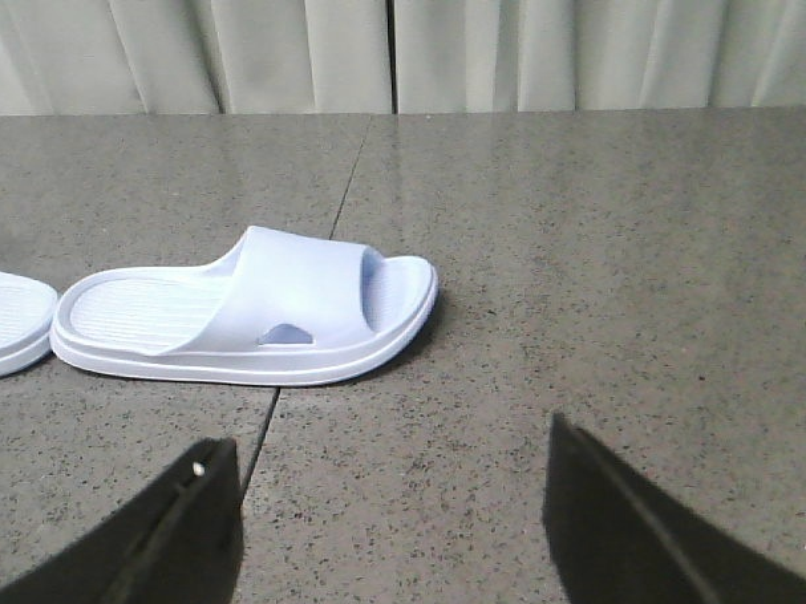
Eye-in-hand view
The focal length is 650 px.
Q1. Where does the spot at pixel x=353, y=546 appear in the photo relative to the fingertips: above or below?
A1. below

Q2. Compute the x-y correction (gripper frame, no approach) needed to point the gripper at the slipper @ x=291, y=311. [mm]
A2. left by 54 / down by 65

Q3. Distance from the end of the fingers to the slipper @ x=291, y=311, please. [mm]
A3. 264

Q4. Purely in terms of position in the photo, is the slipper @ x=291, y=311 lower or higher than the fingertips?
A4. higher

